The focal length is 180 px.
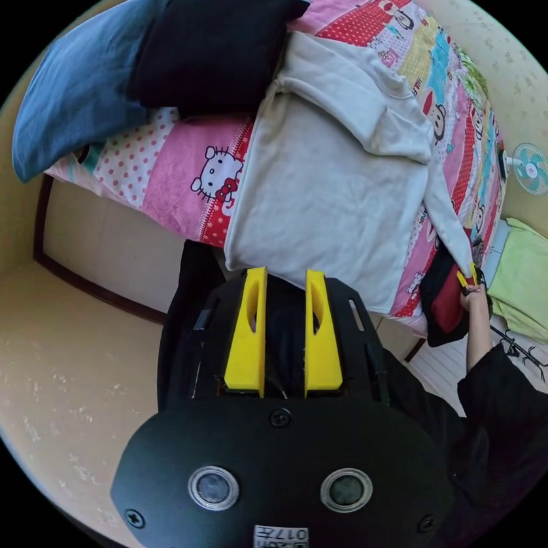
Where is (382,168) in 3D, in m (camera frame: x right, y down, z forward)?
(0.225, -0.225, 0.308)

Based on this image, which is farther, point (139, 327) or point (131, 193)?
point (139, 327)

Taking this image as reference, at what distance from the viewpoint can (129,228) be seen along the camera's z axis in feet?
2.45

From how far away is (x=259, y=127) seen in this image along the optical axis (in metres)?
0.22

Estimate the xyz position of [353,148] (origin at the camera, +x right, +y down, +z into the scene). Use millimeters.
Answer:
(146, -240, 279)

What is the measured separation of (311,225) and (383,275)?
25.2 centimetres

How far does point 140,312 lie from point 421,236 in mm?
1303

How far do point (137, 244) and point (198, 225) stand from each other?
2.488 ft

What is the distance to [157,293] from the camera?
906 mm

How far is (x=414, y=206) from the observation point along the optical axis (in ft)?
1.18

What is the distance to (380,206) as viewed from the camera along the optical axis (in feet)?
1.12

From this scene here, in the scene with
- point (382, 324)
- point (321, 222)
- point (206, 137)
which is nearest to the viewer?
point (206, 137)

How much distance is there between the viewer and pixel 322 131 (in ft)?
0.85

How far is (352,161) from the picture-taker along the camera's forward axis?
29.0cm

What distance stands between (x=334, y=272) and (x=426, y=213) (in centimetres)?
37.6

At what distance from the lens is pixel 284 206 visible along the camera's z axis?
0.974 ft

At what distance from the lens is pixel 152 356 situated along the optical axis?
0.72 metres

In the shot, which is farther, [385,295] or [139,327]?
[139,327]

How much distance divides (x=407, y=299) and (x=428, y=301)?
9.5 cm

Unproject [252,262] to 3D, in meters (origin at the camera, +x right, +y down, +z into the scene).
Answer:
(-0.041, -0.022, 0.345)

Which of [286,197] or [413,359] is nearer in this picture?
[286,197]

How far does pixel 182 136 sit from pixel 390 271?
536mm

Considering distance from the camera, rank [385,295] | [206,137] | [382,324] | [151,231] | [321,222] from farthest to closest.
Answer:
[382,324] → [151,231] → [385,295] → [321,222] → [206,137]
